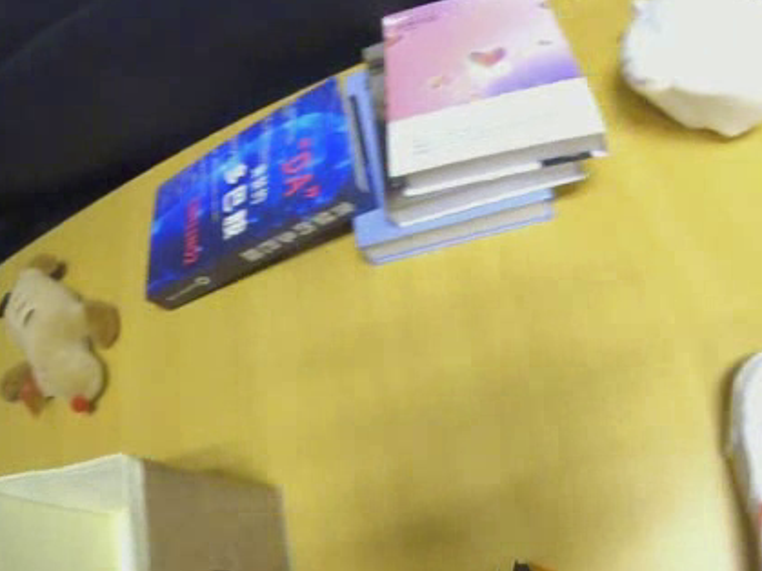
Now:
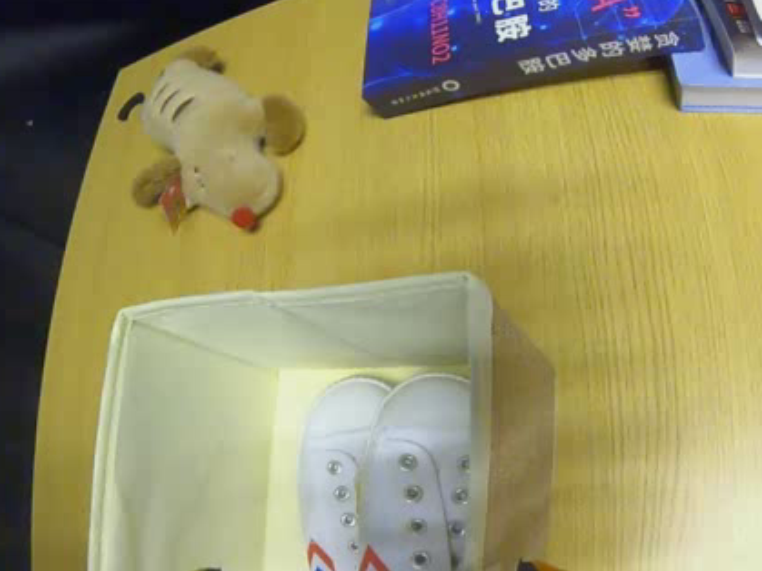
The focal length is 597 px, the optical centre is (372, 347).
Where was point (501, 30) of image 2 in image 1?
[227, 227]
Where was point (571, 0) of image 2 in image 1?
[274, 188]
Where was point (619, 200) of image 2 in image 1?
[329, 355]
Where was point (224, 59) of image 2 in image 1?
[64, 261]
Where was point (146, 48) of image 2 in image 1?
[12, 247]
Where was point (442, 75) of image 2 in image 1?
[195, 274]
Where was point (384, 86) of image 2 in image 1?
[159, 287]
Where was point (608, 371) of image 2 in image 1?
[331, 494]
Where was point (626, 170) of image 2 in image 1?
[334, 327]
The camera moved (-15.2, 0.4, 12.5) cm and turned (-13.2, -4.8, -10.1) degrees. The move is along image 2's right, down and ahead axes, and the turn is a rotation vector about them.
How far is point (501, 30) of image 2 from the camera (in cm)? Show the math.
Same point in image 1: (227, 227)
Lens distortion: too large to triangulate
Estimated depth ≈ 37.8 cm
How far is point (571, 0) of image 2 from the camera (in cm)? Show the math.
Same point in image 1: (274, 188)
Lens distortion: too large to triangulate
Estimated depth ≈ 35.0 cm
